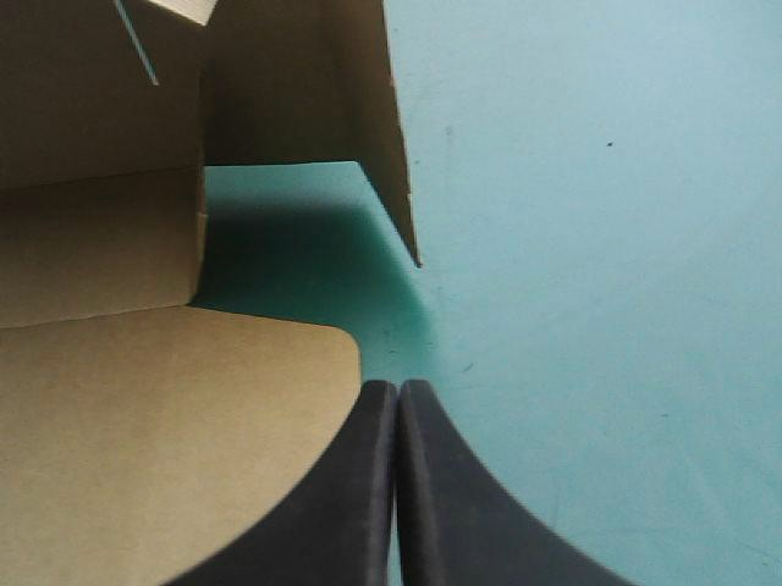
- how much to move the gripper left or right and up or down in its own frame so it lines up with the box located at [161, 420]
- Left: 4.2in, down: 3.7in.
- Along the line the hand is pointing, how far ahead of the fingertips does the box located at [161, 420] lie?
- Roughly 5.3in.
